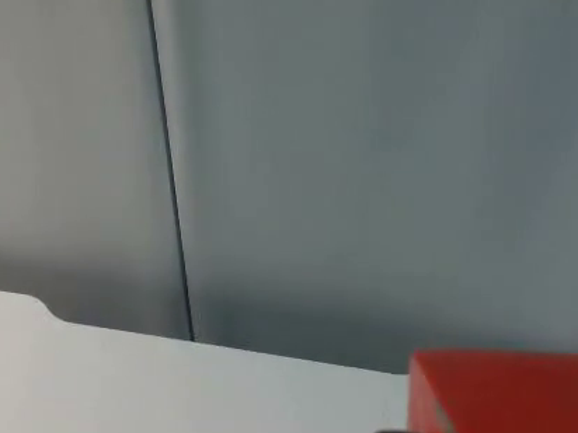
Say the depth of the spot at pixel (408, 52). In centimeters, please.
Depth: 65.0 cm.
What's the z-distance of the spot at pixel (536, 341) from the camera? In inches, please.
30.9 in.
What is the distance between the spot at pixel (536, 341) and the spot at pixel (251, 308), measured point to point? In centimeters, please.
27.3 cm or so.
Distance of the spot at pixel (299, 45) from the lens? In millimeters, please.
Roughly 672 mm.
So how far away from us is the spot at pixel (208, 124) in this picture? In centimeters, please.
It's roughly 73.7 cm from the lens.
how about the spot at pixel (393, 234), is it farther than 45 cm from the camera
yes
